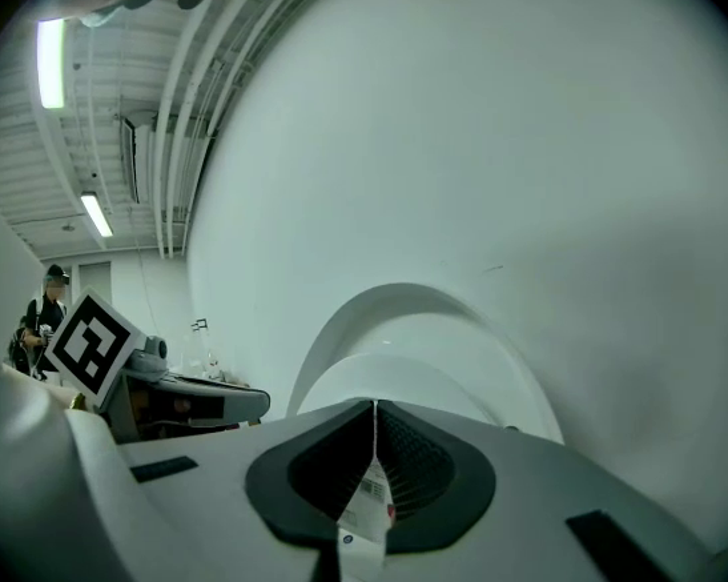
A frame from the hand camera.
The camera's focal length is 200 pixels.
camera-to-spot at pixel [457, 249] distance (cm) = 25
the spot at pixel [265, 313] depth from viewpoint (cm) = 66
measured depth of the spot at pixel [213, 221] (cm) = 125
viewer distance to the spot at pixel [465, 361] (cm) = 20
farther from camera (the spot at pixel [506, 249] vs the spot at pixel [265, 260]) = spot at pixel [265, 260]
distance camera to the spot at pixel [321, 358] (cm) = 30
